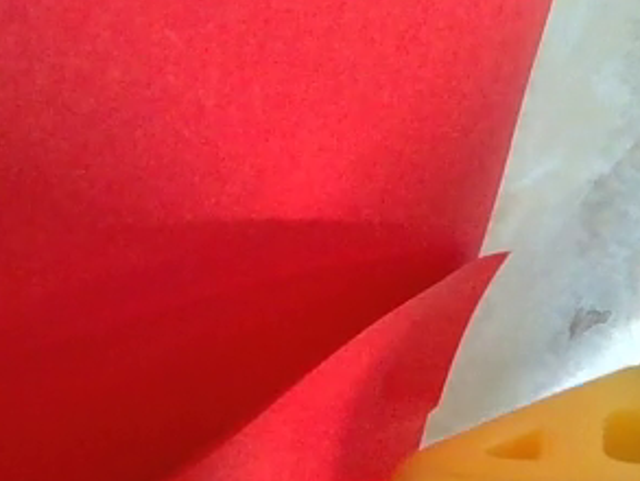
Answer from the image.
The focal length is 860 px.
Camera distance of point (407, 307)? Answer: 4.1 inches
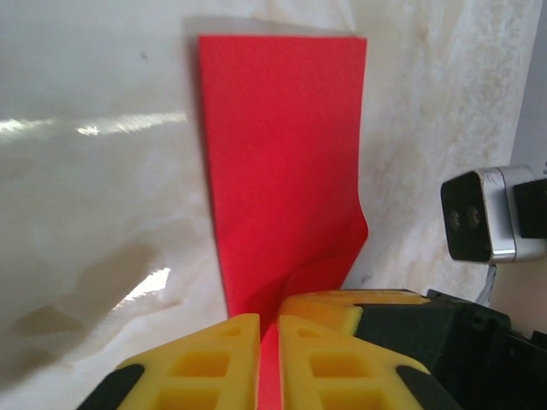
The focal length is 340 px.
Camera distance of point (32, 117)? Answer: 2.8 inches
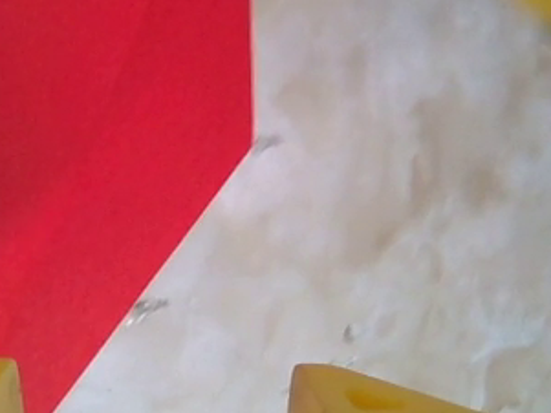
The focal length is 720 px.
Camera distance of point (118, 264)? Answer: 6.4 inches
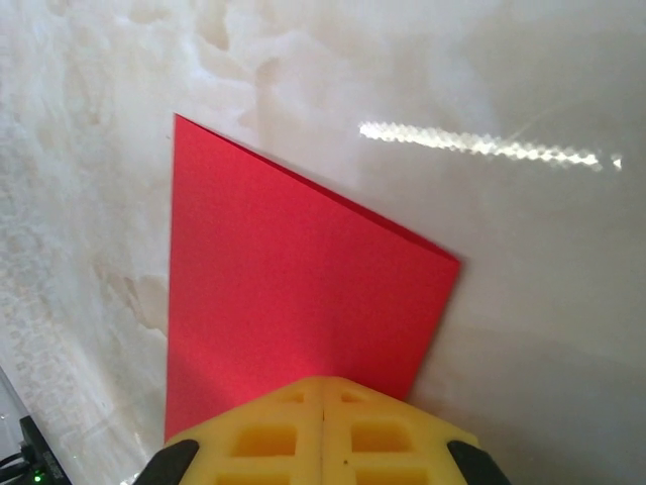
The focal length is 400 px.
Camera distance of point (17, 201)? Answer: 10.3 inches
